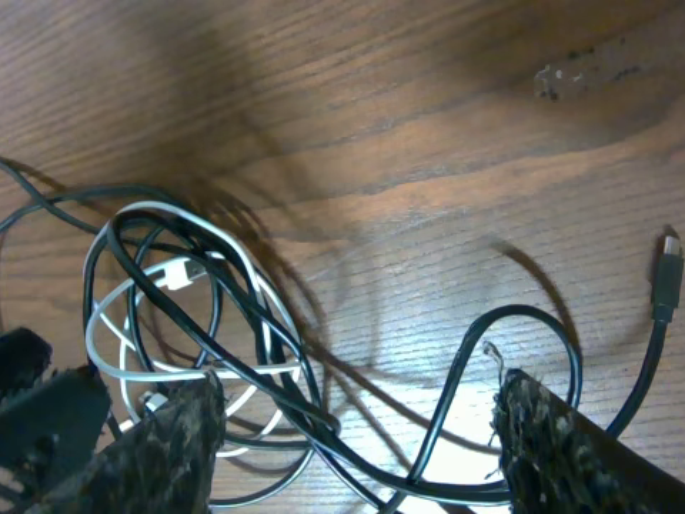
I want the one farther from the camera, point (90, 297) or point (483, 227).
Answer:
point (90, 297)
I want the one farther from the camera, point (190, 311) or point (501, 96).
Answer:
point (190, 311)
I want the one farther from the camera, point (467, 97) or point (82, 157).
Answer:
point (82, 157)
Give me the range from the camera to point (247, 260).
Answer:
8.7 inches
How long would a straight line from point (501, 96) to point (82, 157) be?
Answer:
9.3 inches
How much is the distance from point (247, 260) to point (467, 97)?
Answer:
4.9 inches
